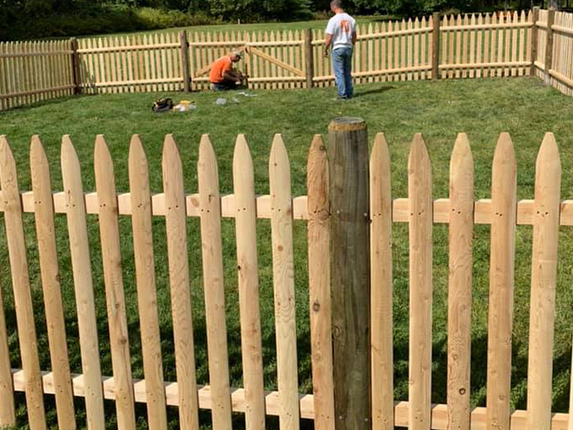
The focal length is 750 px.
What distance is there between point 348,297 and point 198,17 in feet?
167

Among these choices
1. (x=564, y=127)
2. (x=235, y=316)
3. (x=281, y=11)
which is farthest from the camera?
(x=281, y=11)

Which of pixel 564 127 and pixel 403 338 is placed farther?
pixel 564 127

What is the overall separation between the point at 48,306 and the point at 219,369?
884 millimetres

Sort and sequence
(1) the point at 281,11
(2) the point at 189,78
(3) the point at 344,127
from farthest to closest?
1. (1) the point at 281,11
2. (2) the point at 189,78
3. (3) the point at 344,127

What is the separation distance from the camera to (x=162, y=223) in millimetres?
7125

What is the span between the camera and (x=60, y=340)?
11.7 feet

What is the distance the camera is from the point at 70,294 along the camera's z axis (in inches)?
219

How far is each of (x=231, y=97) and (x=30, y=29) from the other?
2945 centimetres

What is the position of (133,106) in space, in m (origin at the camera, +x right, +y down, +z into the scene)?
(-2.98, -2.12, 14.61)

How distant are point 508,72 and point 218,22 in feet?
125

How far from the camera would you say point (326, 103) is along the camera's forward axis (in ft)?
45.1

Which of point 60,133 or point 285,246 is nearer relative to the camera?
point 285,246

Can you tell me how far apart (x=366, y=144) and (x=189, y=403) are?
4.79 ft

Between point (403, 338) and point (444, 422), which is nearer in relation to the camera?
point (444, 422)

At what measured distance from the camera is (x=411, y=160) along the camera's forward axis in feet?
9.69

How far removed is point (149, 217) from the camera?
3.32 m

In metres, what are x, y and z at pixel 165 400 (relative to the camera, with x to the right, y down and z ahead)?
(-0.57, 0.87, 3.52)

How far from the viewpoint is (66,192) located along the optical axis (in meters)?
3.41

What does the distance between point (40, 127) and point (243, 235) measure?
396 inches

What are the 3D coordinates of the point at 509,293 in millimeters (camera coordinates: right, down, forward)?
(906, 319, 3043)

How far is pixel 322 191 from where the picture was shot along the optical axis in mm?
3031

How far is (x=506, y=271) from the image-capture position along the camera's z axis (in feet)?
9.91
